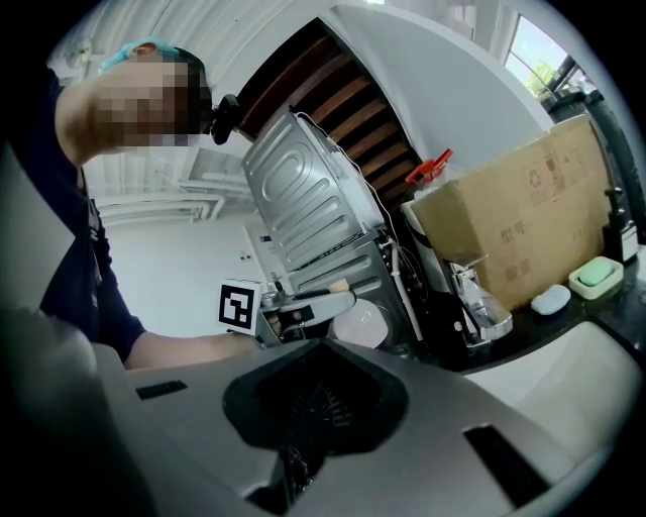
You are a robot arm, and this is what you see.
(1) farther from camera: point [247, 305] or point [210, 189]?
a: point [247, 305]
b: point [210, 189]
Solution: b
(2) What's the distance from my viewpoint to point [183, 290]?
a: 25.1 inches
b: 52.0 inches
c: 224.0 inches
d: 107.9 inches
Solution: b
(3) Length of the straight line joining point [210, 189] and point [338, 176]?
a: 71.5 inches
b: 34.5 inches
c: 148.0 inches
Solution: a
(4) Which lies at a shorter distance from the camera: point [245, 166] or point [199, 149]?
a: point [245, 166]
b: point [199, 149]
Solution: a
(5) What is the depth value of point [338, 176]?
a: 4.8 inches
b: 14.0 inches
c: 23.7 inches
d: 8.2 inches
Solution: c
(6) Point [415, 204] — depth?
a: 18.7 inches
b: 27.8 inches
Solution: a
